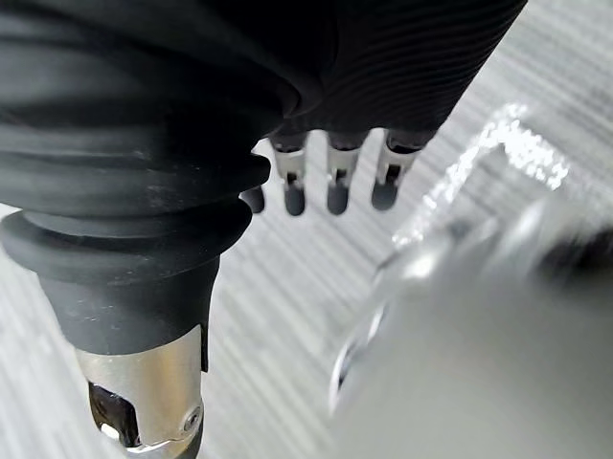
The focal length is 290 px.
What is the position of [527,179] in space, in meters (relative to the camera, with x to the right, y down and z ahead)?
(0.398, -0.108, 0.512)

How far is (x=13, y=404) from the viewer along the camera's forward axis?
0.91 m

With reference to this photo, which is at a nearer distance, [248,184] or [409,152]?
[248,184]

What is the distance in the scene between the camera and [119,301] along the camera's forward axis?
0.06 m

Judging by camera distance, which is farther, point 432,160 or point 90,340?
point 432,160

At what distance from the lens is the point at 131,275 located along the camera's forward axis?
0.183 feet

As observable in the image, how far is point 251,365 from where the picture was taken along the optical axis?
2.254ft

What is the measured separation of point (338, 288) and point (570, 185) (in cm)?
44.2

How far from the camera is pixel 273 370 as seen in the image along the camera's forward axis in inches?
26.30

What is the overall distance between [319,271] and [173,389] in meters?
0.58

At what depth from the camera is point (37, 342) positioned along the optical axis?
0.89m

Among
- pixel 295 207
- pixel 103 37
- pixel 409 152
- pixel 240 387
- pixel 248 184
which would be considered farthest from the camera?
pixel 240 387

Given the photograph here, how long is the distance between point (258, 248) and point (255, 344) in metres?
0.23

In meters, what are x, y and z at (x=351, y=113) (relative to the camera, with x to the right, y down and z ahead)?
(0.014, -0.035, 0.079)

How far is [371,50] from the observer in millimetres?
53

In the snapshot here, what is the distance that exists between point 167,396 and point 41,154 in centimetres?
6.5

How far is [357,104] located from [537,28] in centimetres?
70.6

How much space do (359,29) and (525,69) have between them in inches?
26.82

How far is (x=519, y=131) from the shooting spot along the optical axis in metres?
0.52

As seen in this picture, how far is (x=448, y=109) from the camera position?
0.334 feet

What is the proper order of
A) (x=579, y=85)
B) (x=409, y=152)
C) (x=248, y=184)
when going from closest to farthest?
1. (x=248, y=184)
2. (x=409, y=152)
3. (x=579, y=85)

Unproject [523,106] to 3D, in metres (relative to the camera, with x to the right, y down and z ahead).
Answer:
(0.403, -0.243, 0.526)

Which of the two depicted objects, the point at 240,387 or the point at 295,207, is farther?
the point at 240,387
